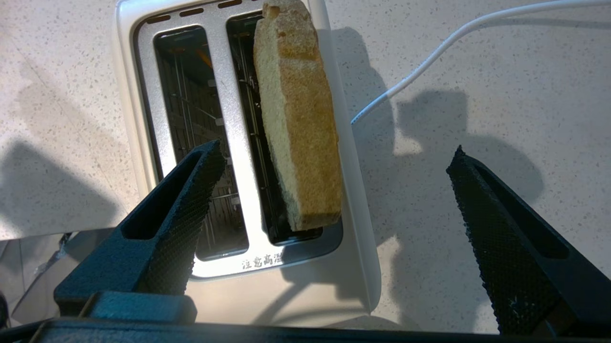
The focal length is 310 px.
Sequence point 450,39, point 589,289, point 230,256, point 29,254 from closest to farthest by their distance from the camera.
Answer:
1. point 589,289
2. point 230,256
3. point 450,39
4. point 29,254

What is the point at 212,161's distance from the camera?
11.5 centimetres

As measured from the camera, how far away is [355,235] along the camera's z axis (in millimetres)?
166

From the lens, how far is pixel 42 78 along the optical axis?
1.081 feet

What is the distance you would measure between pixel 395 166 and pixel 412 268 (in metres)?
0.11

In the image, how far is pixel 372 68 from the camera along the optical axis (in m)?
0.33

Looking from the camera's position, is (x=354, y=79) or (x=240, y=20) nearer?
(x=240, y=20)

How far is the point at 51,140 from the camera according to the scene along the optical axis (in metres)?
0.33

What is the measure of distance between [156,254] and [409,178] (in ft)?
0.97

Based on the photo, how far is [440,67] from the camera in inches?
13.05

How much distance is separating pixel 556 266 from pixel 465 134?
0.955 feet

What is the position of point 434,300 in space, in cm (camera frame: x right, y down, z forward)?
(13.7, 14.1, 33.0)

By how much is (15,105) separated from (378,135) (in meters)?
0.39

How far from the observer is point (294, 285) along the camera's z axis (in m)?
0.17

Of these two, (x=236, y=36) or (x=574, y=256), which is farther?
(x=236, y=36)

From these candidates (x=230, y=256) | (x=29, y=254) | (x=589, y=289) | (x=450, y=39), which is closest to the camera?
(x=589, y=289)

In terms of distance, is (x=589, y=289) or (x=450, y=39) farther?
(x=450, y=39)

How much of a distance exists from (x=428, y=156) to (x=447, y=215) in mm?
66

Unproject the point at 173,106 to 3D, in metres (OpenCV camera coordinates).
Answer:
(-0.077, -0.037, 0.176)

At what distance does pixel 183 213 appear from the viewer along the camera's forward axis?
0.09 m

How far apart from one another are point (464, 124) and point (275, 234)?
0.26 meters

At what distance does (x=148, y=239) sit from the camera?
0.248 ft

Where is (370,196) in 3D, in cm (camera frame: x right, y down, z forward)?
(6.7, 2.8, 33.1)
